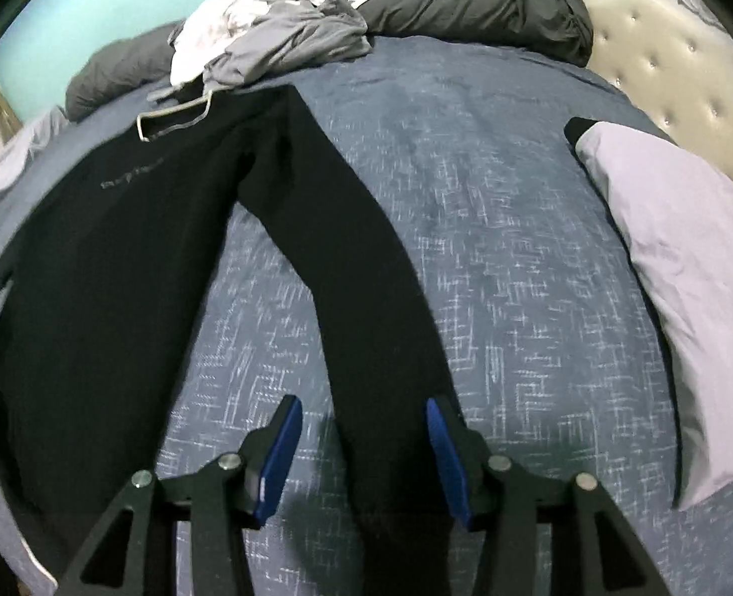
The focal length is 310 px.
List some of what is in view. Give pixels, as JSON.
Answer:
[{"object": "sweatshirt", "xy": [90, 282]}, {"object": "folded lilac cloth", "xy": [681, 292]}, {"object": "tufted headboard", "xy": [676, 56]}]

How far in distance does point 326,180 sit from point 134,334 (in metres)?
0.19

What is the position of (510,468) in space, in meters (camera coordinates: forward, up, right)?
(0.068, -0.046, 0.040)

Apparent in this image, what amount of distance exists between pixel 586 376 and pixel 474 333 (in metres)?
0.07

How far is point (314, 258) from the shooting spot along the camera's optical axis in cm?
20.0

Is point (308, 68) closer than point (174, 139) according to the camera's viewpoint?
No

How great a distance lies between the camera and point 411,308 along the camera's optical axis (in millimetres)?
169

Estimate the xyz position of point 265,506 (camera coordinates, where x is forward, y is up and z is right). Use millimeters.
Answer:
(63, -53, -26)

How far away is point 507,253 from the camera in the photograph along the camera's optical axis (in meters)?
0.19

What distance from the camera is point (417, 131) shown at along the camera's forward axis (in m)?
0.29

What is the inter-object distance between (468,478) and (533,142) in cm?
34.7

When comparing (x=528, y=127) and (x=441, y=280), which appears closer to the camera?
(x=441, y=280)

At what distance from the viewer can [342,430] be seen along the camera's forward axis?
0.454ft

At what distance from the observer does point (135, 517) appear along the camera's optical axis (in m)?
0.04

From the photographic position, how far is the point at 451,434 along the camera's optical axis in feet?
0.29

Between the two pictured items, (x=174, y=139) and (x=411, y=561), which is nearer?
(x=411, y=561)

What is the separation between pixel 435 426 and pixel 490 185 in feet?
0.69

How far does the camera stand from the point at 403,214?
0.22 meters
